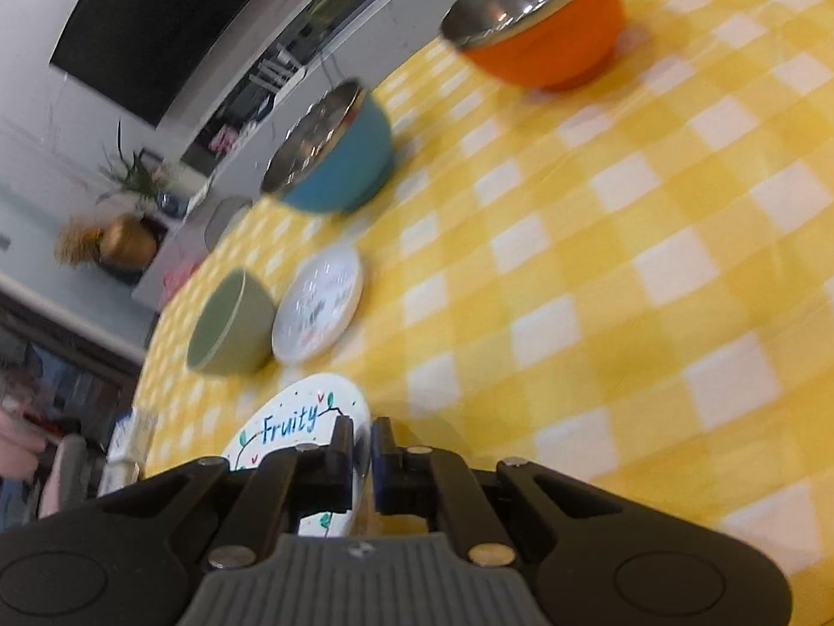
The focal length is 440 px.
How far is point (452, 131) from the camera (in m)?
0.301
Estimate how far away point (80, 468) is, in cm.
136.5
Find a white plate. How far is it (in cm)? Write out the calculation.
Pixel: (316, 311)
Edge pixels: (282, 362), (354, 250)
Size in pixels = sqrt((354 - 282)^2 + (362 - 250)^2) = 133 px
Real size ≈ 9.2 cm
Depth = focal length * real size / size in pixels = 440 * 9.2 / 133 = 30.4 cm
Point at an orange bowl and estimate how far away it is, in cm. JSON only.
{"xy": [542, 20], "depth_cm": 16.8}
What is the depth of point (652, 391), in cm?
12.6
